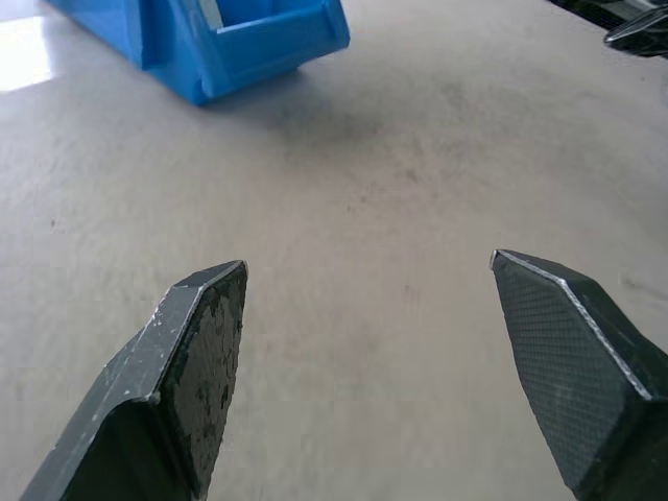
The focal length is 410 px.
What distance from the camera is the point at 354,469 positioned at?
129mm

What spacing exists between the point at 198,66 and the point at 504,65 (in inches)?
12.88

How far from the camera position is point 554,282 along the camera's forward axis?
77mm

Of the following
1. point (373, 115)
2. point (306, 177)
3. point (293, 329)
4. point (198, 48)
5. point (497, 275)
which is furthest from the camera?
point (373, 115)

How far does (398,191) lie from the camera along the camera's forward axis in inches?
9.06

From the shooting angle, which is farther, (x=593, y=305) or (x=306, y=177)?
(x=306, y=177)

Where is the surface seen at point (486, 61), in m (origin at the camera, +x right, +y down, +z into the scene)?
(0.148, -0.184, 0.397)

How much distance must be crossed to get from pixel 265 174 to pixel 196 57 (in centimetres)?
6.1

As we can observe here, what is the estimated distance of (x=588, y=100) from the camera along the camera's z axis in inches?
15.58

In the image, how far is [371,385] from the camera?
0.489ft

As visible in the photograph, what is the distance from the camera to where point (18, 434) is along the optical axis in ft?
0.369

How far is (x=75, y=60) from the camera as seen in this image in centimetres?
23.0

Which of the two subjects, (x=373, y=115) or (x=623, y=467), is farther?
(x=373, y=115)

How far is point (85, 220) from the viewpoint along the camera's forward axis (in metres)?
0.163

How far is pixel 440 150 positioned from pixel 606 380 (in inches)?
8.90

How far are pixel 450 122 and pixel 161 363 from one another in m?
0.282

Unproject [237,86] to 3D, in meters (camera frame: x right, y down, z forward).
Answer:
(-0.048, -0.082, 0.203)

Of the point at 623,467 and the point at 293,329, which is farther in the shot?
the point at 293,329

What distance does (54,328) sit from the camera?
13.3 centimetres

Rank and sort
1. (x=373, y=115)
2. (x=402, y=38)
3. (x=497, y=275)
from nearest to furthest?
1. (x=497, y=275)
2. (x=373, y=115)
3. (x=402, y=38)

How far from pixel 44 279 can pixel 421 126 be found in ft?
0.764

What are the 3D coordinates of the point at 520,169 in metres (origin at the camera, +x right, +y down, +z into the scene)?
(0.126, -0.055, 0.279)

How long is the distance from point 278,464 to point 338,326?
0.056 meters
